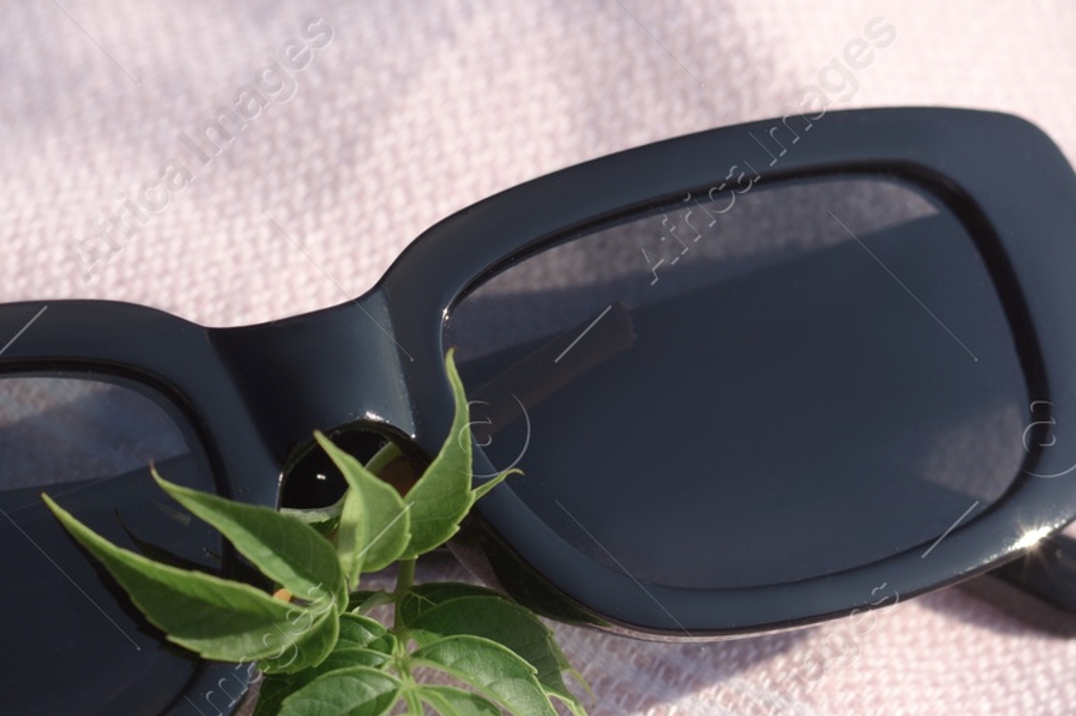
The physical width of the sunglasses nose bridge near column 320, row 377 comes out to 0.015 m.
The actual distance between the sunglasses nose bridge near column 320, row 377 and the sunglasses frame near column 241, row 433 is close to 0.008 m.
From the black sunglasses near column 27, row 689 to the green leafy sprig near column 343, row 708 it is 0.025 m.
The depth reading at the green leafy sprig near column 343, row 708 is 0.194 m.
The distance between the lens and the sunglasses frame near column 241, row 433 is 0.206 m.
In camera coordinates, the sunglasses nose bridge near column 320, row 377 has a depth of 0.207 m.
